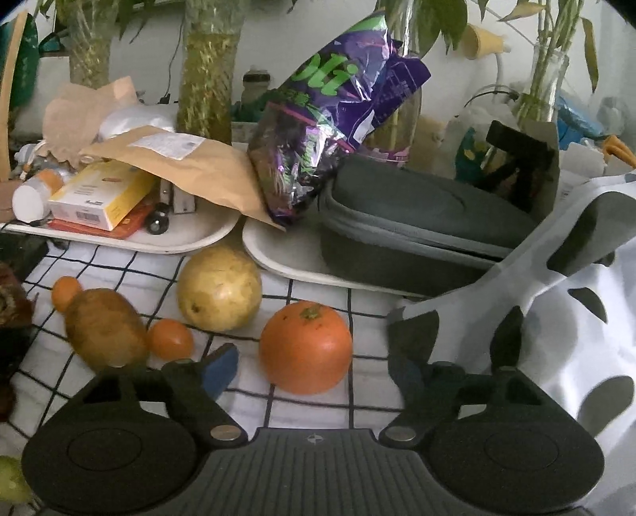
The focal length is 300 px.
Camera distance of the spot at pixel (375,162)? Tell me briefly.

It's about 25.8 cm away.

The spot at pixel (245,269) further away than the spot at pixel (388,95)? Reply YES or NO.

NO

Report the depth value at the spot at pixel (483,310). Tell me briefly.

About 16.6 cm from the camera.

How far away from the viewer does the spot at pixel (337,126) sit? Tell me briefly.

Estimated at 23.5 cm.

